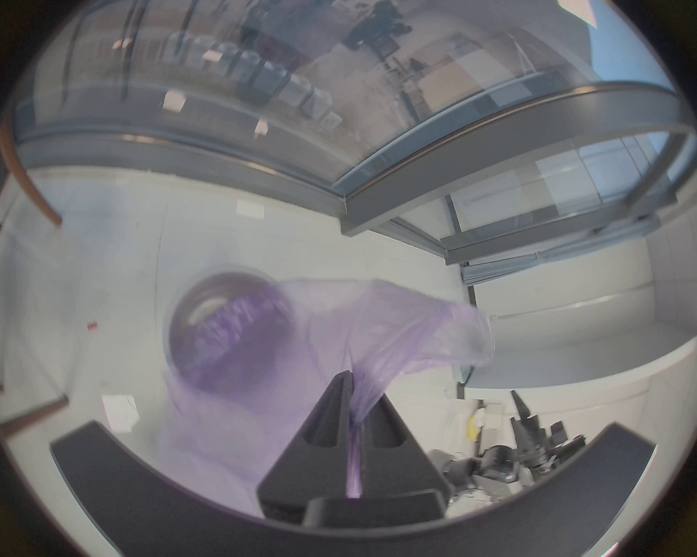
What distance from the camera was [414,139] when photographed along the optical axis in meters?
0.485

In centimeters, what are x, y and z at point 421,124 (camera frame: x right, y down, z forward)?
(21.1, -45.2, 42.7)

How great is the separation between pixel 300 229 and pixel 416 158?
0.475 metres

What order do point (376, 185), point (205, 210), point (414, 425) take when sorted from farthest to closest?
point (414, 425), point (376, 185), point (205, 210)

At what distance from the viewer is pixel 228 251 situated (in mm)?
470

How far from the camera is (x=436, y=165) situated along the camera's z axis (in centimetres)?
50.2

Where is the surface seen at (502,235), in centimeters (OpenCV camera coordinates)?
(140.0, -40.0, 139.5)

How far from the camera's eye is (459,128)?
427mm

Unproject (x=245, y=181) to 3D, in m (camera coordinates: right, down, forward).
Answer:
(-0.312, -0.296, 0.482)

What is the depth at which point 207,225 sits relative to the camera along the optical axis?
43.2 cm

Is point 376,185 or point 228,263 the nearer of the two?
point 228,263

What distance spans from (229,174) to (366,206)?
488mm

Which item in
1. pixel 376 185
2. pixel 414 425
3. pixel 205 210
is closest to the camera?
pixel 205 210

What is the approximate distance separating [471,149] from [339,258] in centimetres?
60.6

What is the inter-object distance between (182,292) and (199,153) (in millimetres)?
393

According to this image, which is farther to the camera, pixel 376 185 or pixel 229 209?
pixel 376 185

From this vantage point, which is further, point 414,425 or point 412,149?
point 414,425

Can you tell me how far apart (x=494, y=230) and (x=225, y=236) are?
1977 millimetres

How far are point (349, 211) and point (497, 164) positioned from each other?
0.555 m

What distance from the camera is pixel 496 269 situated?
1917 mm

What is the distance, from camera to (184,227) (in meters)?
0.387

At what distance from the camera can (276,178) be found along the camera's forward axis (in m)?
0.559

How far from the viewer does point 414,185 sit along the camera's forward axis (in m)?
0.560
